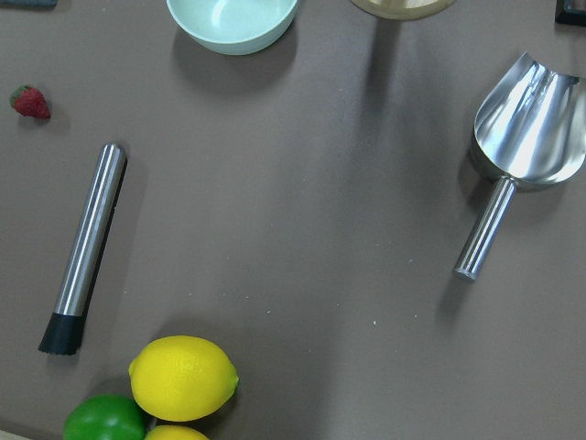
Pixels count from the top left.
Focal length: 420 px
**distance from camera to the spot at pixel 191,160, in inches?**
Around 16.9 in

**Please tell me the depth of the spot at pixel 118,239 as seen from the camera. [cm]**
Around 42.1 cm

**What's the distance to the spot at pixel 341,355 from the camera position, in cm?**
Around 37.9 cm

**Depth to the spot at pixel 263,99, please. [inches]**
Around 17.2 in

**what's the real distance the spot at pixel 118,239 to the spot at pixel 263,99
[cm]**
Around 20.3 cm

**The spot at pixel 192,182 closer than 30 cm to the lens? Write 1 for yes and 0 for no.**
0

